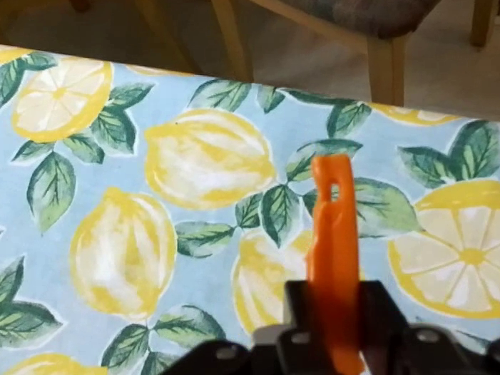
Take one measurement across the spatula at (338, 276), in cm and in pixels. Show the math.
True size ≈ 1.6 cm
Edges: (307, 278), (358, 276)
Size in pixels = √((358 − 307)² + (278 − 276)²) = 51 px
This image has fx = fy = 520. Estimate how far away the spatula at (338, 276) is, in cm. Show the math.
Distance = focal length × true size ÷ size in pixels = 520 × 1.6 ÷ 51 = 16.3 cm
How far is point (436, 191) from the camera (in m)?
0.275
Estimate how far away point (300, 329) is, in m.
0.131
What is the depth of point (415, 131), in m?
0.291
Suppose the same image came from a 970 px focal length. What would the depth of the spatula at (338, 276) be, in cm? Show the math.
Distance = focal length × true size ÷ size in pixels = 970 × 1.6 ÷ 51 = 30.4 cm
